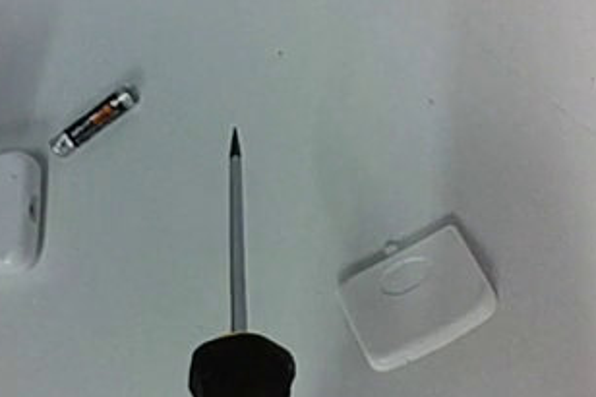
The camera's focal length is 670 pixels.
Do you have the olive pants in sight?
no

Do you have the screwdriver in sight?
yes

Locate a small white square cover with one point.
[418, 295]

